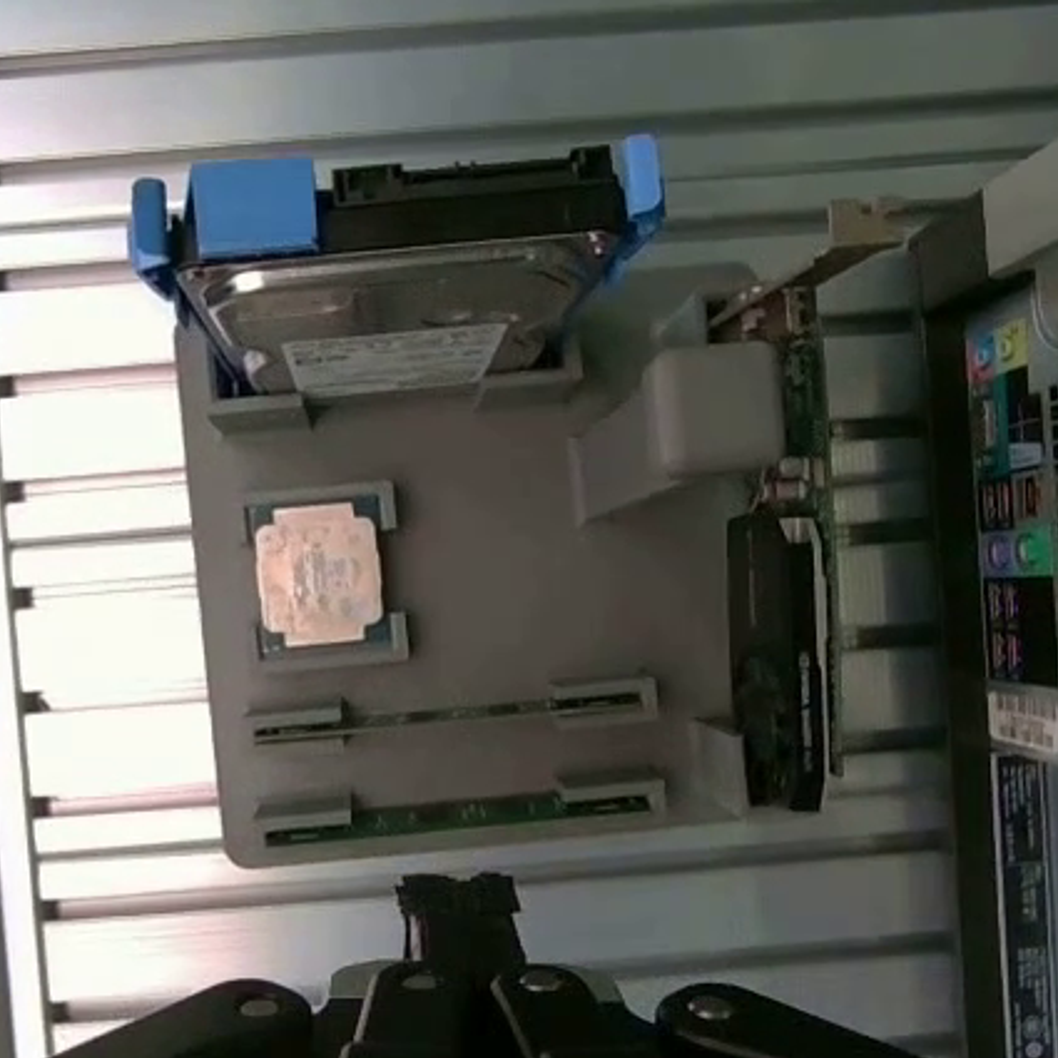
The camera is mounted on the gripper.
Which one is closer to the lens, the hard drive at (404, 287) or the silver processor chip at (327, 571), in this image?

Between the hard drive at (404, 287) and the silver processor chip at (327, 571), the one more in the foreground is the hard drive.

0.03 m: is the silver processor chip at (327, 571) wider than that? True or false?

true

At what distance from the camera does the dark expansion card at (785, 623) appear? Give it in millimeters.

The distance from the camera to the dark expansion card at (785, 623) is 294 mm.

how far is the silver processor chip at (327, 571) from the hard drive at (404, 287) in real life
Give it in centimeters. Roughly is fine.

The direct distance between the hard drive at (404, 287) and the silver processor chip at (327, 571) works out to 14 cm.

